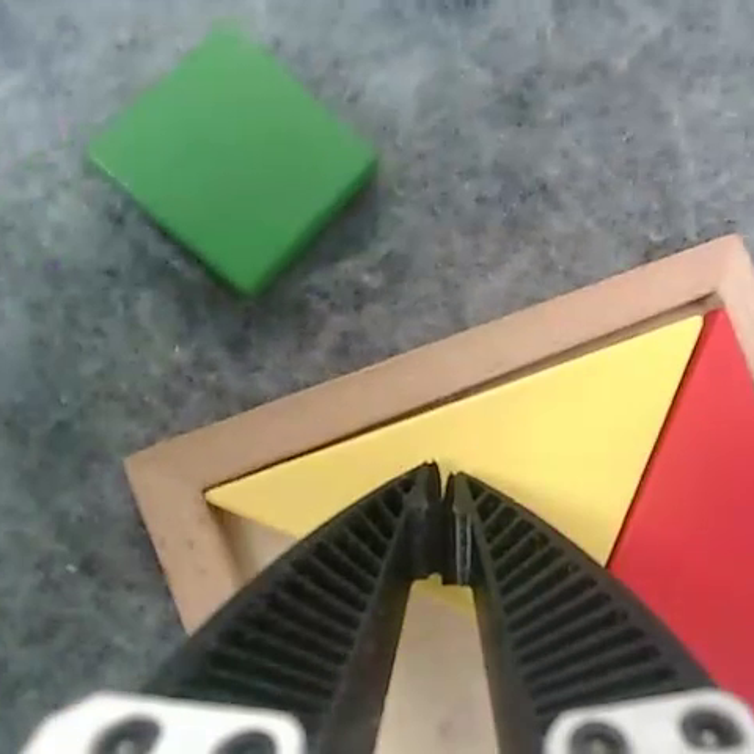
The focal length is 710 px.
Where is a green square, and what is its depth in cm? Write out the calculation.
Position in the image: (231, 156)
Endpoints: (155, 84), (316, 233)
Size in pixels = √((316 − 155)² + (233 − 84)²) = 219 px
Real size ≈ 4.0 cm
Depth = focal length × real size ÷ size in pixels = 710 × 4.0 ÷ 219 = 13.0 cm
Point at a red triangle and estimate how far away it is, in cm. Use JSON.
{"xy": [720, 519], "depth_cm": 15.4}
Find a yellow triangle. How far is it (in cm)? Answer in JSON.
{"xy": [522, 432], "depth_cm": 14.7}
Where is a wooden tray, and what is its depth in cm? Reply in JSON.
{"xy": [451, 369], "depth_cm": 14.6}
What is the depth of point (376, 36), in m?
0.151
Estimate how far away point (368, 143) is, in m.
0.149
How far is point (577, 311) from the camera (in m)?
0.153
